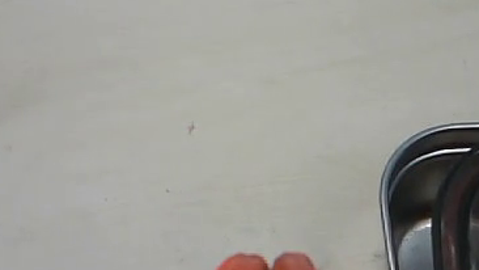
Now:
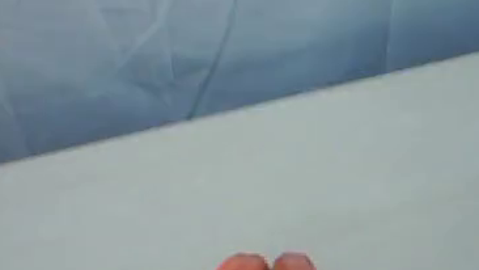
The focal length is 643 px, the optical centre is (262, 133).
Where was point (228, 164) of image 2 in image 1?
out of view
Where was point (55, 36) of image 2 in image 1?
out of view
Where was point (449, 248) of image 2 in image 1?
out of view
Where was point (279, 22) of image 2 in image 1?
out of view
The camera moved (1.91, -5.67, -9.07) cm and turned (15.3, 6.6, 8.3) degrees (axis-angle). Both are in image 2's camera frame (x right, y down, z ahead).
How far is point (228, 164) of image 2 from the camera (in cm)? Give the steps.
In image 1: out of view, so can't triangulate
Depth by eye ≈ 56.1 cm
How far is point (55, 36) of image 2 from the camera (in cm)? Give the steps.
In image 1: out of view, so can't triangulate
Depth by eye ≈ 58.3 cm
